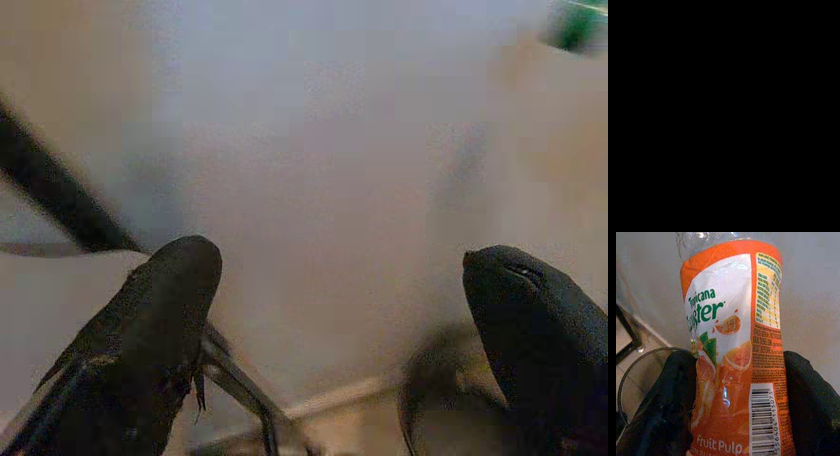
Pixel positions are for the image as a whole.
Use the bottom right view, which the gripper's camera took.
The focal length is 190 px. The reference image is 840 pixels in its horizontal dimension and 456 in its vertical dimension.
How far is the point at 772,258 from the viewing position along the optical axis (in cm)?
8.1

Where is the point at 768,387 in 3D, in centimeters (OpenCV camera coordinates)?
(1.6, 1.7, 7.3)

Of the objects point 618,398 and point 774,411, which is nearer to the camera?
point 774,411

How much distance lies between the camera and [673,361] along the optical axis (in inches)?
3.03

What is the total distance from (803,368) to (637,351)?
83.9 cm

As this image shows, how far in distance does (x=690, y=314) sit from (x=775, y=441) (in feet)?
0.20

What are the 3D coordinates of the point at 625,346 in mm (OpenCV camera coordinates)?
(-426, 11, 764)

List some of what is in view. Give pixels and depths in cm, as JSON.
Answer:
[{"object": "Tropicana Twister bottle", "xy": [734, 353], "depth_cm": 7.1}]

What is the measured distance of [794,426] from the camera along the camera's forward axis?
0.248 ft

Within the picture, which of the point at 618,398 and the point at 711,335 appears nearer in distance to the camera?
the point at 711,335

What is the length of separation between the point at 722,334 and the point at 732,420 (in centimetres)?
3.2

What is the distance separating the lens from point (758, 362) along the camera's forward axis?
73mm

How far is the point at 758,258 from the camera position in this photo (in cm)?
7.7

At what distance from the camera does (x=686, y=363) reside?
0.08m

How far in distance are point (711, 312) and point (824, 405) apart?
5.3 centimetres

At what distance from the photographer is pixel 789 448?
2.81 inches

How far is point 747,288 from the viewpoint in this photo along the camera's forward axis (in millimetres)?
75
